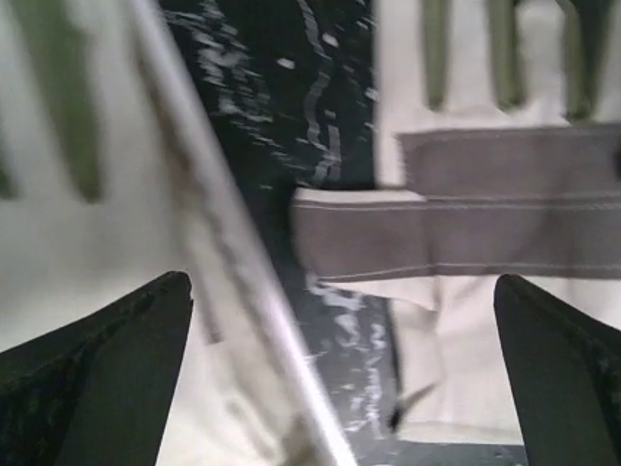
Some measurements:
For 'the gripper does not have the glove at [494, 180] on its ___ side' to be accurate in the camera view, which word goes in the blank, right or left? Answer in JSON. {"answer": "left"}
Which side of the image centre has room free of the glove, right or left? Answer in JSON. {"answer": "left"}
